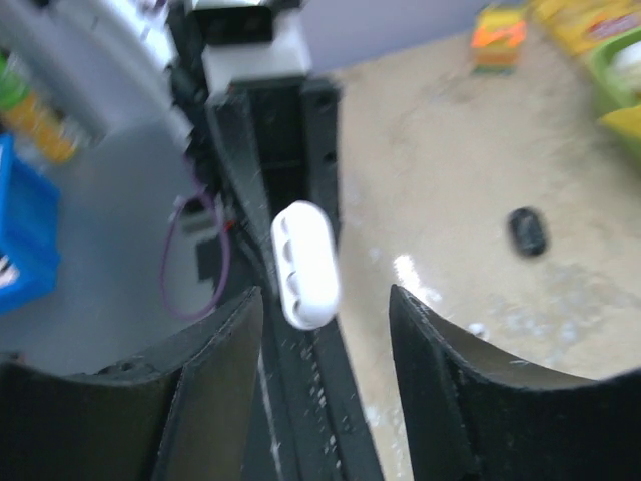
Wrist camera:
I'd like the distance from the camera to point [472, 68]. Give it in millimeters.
683
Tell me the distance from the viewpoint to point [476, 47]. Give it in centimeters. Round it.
65
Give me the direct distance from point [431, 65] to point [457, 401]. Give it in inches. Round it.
29
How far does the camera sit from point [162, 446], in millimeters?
62
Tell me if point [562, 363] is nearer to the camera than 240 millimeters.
No.
